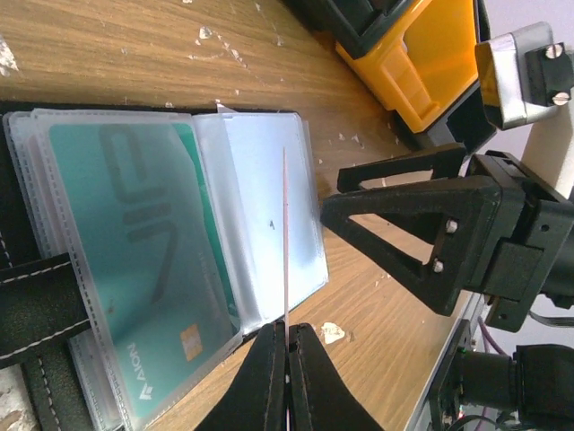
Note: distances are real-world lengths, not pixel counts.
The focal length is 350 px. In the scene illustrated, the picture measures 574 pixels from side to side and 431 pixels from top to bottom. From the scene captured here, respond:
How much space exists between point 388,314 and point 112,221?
0.258 metres

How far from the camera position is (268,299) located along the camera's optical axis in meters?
0.162

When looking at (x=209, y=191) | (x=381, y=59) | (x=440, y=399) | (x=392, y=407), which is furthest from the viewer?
(x=440, y=399)

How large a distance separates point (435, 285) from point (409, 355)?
203 millimetres

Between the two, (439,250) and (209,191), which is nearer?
(209,191)

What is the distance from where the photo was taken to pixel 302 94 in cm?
21.8

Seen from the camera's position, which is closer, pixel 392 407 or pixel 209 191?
pixel 209 191

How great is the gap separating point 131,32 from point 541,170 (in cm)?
18.6

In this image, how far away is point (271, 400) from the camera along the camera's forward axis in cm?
6.3

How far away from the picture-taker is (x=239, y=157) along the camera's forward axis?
152 mm

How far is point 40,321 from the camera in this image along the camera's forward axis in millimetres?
84

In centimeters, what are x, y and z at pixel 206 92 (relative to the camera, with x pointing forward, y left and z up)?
(15.5, 3.5, 5.6)

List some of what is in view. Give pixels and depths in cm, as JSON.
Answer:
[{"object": "teal credit card", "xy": [148, 260], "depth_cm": 11.0}]

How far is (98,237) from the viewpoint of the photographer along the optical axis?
98 millimetres

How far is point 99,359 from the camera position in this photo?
10.0cm

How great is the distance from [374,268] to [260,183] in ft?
0.524

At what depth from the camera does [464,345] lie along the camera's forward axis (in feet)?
1.585

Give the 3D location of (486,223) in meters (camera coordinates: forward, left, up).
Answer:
(0.145, -0.084, -0.002)
